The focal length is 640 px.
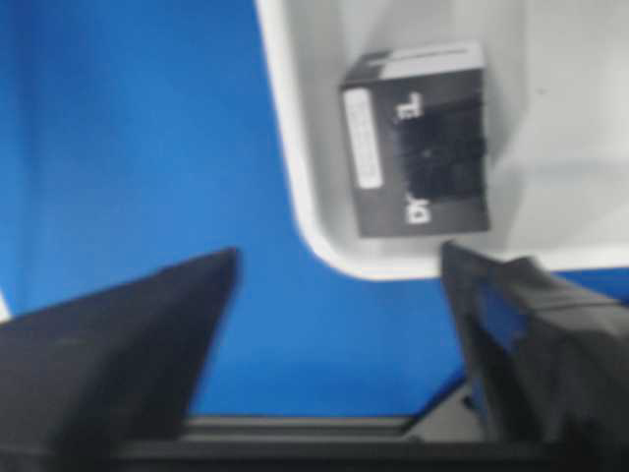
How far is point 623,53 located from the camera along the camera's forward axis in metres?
0.238

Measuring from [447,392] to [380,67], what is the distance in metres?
0.174

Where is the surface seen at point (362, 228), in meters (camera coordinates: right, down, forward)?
(0.019, -0.006, 0.235)

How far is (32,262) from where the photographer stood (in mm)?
334

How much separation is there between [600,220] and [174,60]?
18.6 centimetres

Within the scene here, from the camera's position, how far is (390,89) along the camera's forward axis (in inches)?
8.26

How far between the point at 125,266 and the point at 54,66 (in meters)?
0.101

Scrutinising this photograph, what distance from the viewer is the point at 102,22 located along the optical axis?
0.887 feet

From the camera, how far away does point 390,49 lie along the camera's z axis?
0.252 metres

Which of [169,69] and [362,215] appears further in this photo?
[169,69]

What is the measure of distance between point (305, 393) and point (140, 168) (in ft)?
0.472

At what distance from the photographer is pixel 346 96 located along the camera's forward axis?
0.215m

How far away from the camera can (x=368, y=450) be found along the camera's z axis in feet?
0.240

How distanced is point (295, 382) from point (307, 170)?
0.138 meters

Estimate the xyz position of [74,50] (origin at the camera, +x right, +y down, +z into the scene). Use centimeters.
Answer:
(-10.3, -8.5, 27.8)

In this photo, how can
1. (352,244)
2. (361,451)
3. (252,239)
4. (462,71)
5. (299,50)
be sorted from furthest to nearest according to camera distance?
1. (252,239)
2. (352,244)
3. (299,50)
4. (462,71)
5. (361,451)

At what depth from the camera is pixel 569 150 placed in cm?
25.8

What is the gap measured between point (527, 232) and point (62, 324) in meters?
0.207

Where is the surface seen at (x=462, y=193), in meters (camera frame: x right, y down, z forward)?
(0.052, -0.018, 0.220)

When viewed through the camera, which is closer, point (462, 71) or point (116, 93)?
point (462, 71)

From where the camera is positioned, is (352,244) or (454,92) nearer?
(454,92)

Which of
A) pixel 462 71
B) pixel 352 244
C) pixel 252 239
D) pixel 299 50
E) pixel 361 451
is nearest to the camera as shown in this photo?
pixel 361 451

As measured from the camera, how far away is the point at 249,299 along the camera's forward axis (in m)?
0.319
